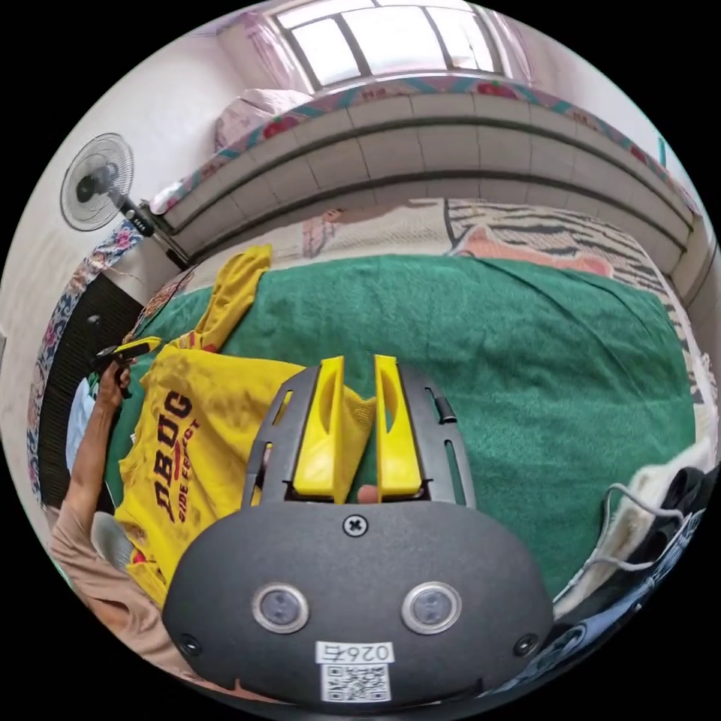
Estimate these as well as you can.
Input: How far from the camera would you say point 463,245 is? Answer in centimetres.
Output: Close to 36.4 centimetres.
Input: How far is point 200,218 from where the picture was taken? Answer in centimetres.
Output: Approximately 108.9 centimetres.
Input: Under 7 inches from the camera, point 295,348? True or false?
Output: false
